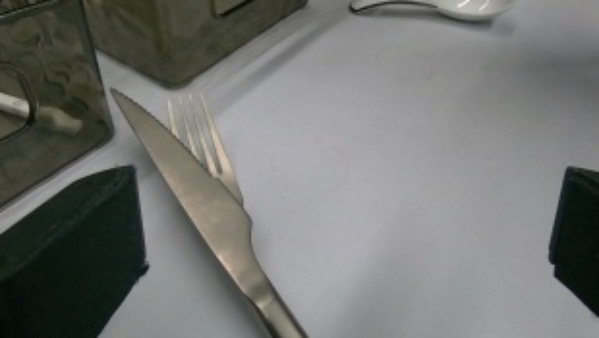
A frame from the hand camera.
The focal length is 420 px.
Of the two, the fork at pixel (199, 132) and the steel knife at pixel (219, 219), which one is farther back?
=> the fork
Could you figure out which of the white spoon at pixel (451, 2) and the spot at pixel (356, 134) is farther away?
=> the white spoon at pixel (451, 2)
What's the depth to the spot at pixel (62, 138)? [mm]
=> ~187 millimeters
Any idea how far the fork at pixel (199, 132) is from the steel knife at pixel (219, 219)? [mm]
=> ~68 millimeters
